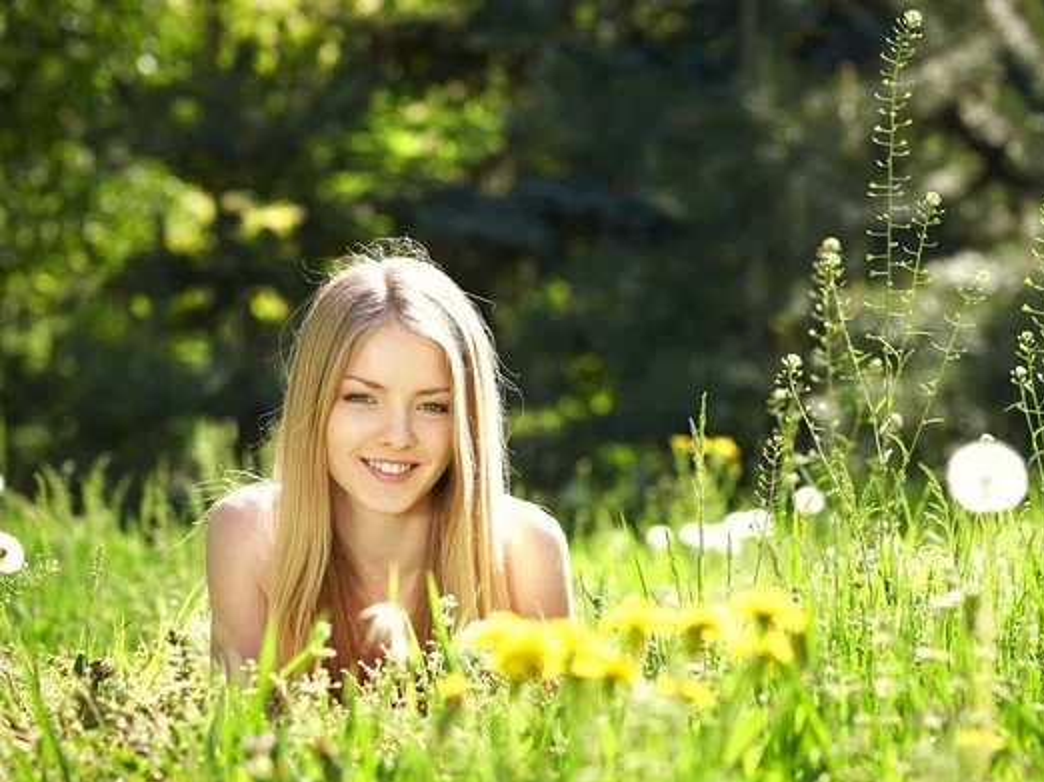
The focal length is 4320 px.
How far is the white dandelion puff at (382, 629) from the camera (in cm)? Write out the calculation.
Endpoints: (396, 603), (396, 663)
True span ≈ 4.3 cm
Apparent span = 663 - 603 = 60 px
Depth = focal length * true span / apparent span = 4320 * 4.3 / 60 = 309.6 cm
